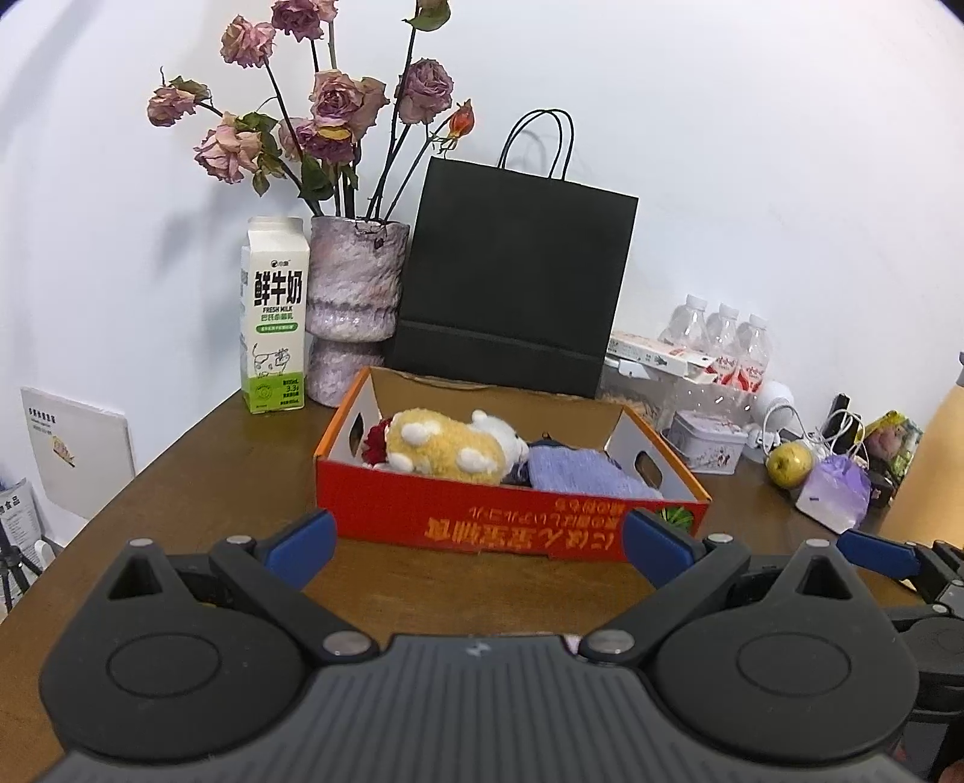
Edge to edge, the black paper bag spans 25.0 centimeters.
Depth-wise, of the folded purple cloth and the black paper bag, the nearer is the folded purple cloth.
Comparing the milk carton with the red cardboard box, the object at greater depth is the milk carton.
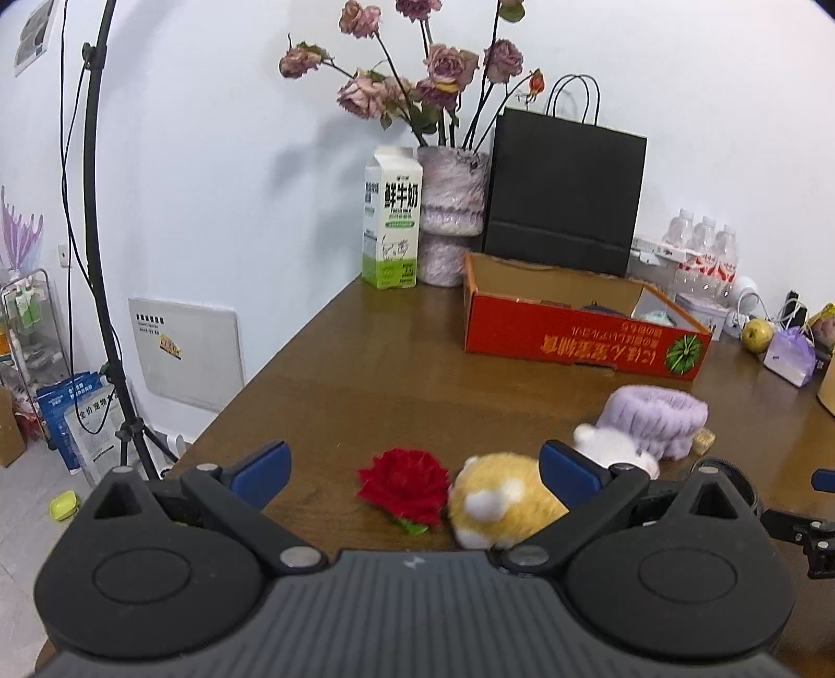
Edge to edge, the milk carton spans 9.1 centimeters.
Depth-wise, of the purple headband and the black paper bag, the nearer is the purple headband.
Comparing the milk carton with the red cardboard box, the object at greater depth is the milk carton.
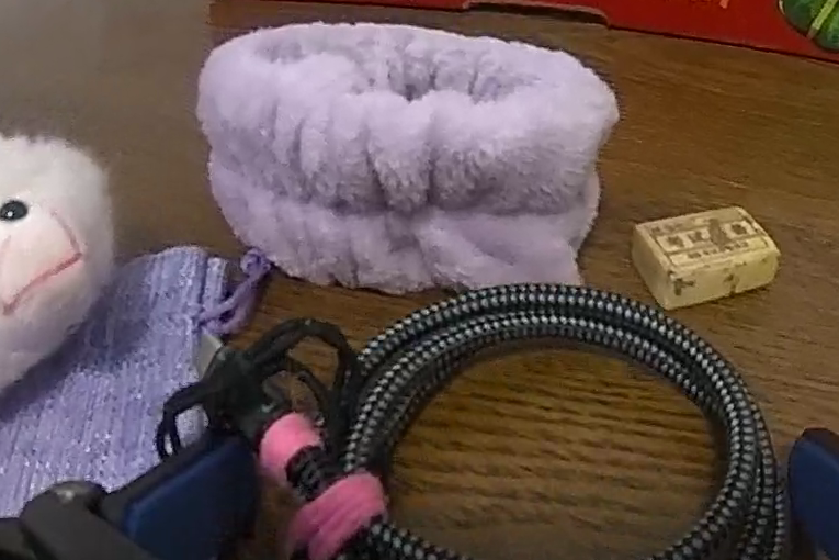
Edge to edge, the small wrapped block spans 2.3 centimeters.
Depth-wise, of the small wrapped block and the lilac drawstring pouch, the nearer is the lilac drawstring pouch.
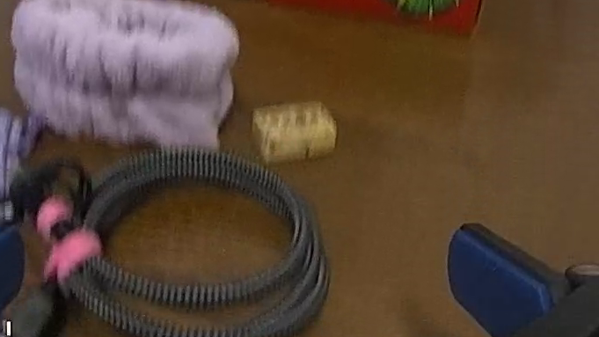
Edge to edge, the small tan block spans 2.5 centimeters.
